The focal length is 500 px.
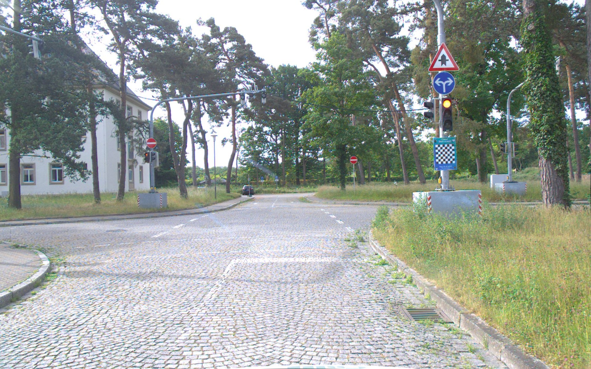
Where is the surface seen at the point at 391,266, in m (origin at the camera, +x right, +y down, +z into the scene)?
(1.67, 1.48, 9.08)

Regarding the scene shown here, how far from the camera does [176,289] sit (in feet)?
24.3

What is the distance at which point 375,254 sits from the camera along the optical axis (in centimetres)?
1081

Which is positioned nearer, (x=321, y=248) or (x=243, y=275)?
(x=243, y=275)

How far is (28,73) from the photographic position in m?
25.6

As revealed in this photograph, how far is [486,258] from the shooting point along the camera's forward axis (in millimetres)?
7017

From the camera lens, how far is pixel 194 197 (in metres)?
36.9

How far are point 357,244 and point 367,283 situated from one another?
4448 millimetres

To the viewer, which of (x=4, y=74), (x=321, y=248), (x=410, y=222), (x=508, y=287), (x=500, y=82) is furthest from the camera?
(x=500, y=82)

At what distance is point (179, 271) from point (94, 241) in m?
7.62

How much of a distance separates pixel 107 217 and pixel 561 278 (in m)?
24.7

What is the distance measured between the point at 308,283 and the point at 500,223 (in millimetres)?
5432

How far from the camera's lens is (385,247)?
1077cm

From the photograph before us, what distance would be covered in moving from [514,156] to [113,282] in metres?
28.5

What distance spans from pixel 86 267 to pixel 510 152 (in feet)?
90.0

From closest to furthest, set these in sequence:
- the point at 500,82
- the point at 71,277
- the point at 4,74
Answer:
1. the point at 71,277
2. the point at 4,74
3. the point at 500,82

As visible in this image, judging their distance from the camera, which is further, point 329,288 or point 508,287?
point 329,288

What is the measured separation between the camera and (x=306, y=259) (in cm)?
1009

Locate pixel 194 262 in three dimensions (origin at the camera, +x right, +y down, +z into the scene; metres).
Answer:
(-2.15, 1.56, 10.07)

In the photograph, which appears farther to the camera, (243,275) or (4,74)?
(4,74)

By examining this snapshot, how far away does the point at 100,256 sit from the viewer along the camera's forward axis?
1222 cm

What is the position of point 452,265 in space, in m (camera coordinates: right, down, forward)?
(2.35, 1.24, 7.69)

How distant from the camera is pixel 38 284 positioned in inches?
338
